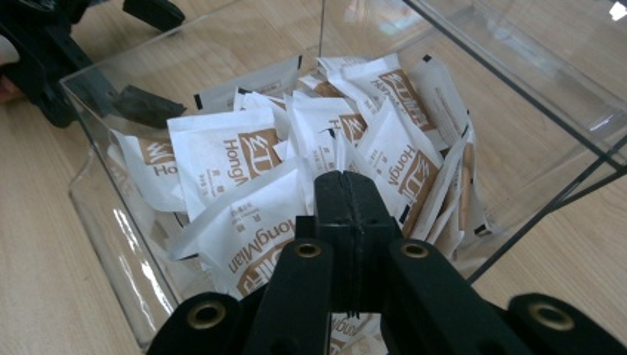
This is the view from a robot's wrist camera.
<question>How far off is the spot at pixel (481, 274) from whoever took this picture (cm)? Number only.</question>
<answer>18.8</answer>
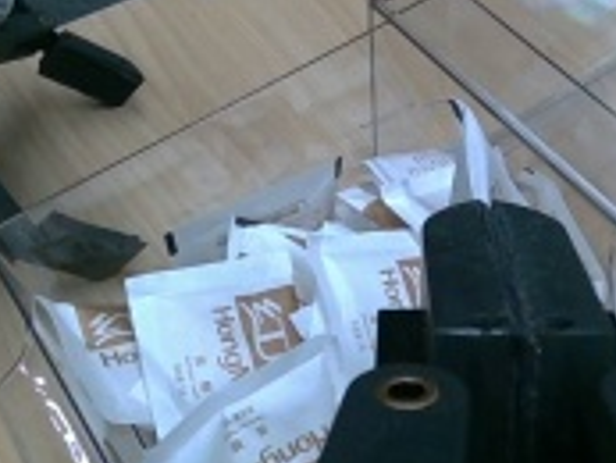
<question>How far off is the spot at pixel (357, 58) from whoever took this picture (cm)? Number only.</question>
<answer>25.1</answer>
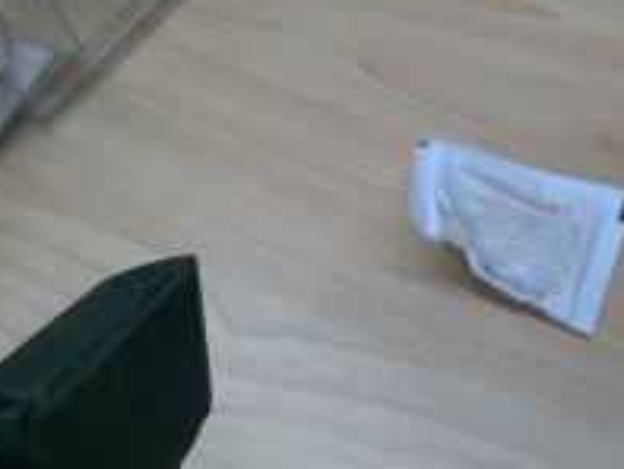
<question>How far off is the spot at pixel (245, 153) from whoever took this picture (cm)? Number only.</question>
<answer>24.0</answer>
